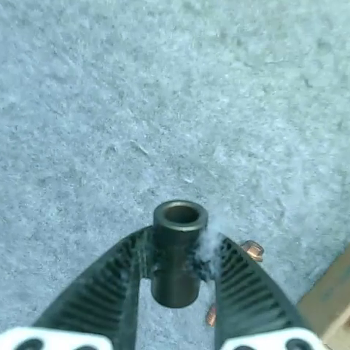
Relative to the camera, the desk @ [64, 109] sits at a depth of 257 millimeters.
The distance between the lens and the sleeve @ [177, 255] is 108 millimeters.
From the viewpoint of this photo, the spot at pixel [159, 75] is 251 millimeters away.
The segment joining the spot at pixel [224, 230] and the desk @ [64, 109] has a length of 156 millimeters.
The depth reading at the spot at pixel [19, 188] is 266 millimeters.
